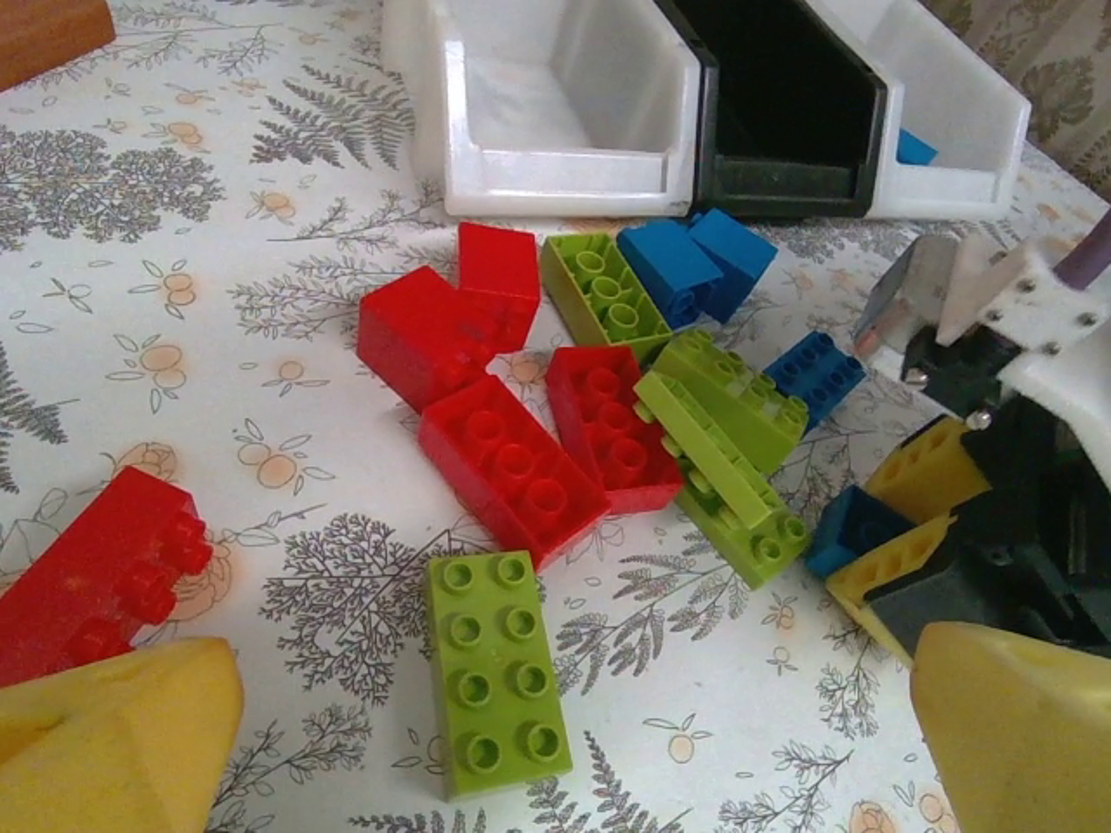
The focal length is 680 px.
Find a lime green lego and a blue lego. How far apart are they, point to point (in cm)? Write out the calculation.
Lime green lego: pixel (504, 728), depth ≈ 17.8 cm
Blue lego: pixel (816, 373), depth ≈ 29.7 cm
Gap across the image ≈ 16.3 cm
Depth gap = 29.7 − 17.8 = 11.9 cm
Straight-line distance = √(gap across the image² + depth gap²) = √(16.3² + 11.9²) = 20.2 cm
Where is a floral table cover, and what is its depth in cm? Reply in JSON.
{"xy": [210, 190], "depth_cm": 28.7}
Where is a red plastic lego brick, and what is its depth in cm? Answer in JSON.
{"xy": [75, 611], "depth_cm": 15.6}
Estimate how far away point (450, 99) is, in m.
0.27
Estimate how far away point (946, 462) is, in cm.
23.1
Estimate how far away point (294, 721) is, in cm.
18.3
